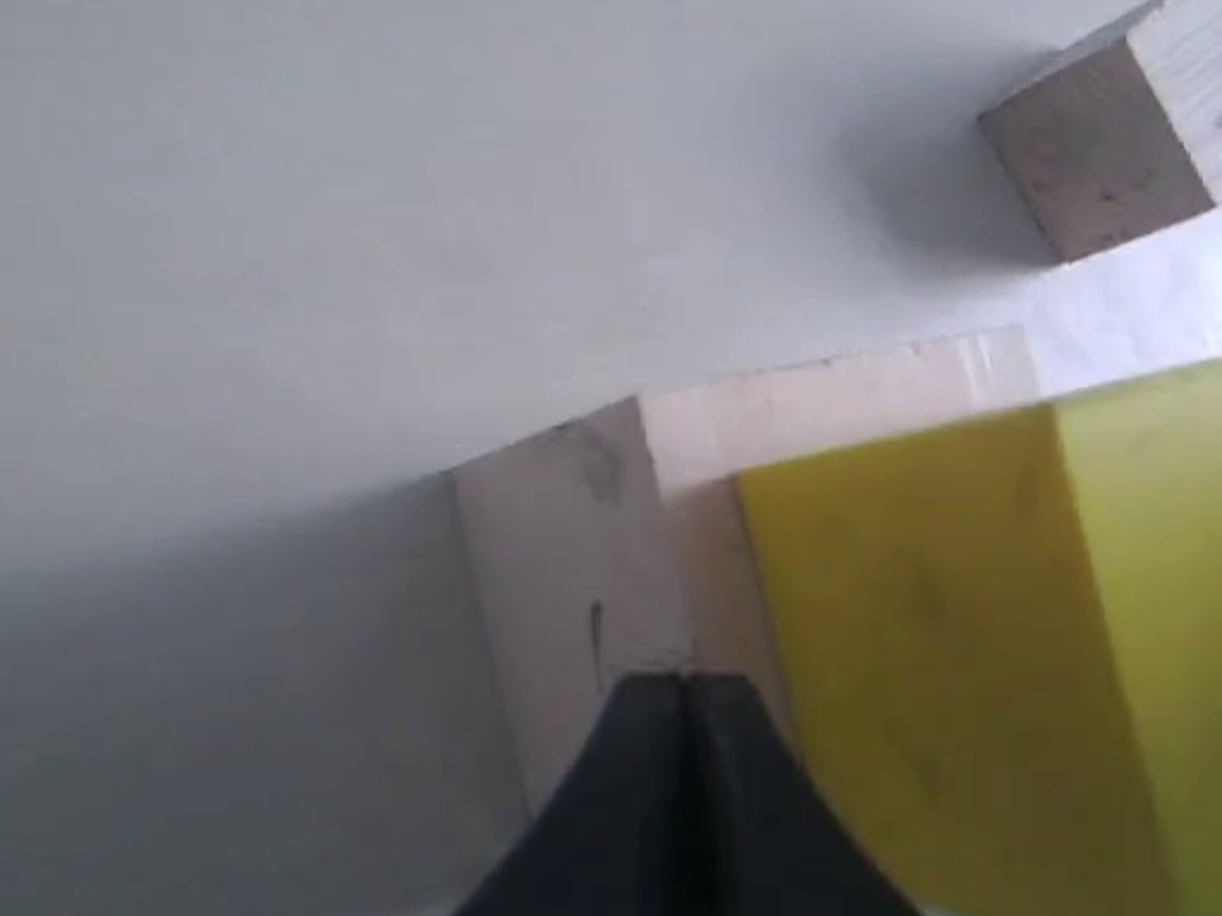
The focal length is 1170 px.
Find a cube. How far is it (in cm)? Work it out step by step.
Position in the image: (1146, 120)
Edge pixels: (1091, 37), (1194, 215)
Size in the image = √((1194 - 1091)² + (215 - 37)²) = 206 px
Physical size ≈ 5.1 cm
Distance from the camera = focal length × physical size / size in the image = 1170 × 5.1 / 206 = 29.0 cm
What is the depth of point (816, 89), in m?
0.295
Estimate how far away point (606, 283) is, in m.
0.255
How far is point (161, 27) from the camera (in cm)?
21.6
